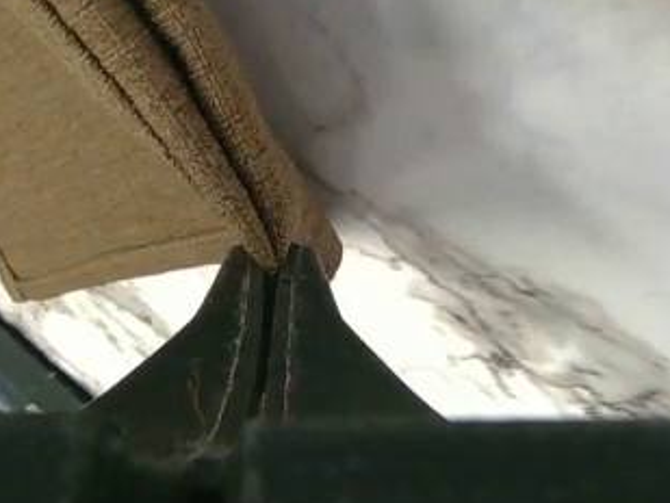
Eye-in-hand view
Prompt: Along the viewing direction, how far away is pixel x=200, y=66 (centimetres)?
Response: About 13.7cm.

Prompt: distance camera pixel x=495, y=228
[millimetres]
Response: About 182mm.

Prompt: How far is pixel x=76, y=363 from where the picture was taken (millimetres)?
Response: About 354mm.

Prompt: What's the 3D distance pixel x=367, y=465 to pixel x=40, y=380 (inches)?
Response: About 15.2in.

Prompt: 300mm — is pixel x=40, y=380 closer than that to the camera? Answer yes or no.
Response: No.

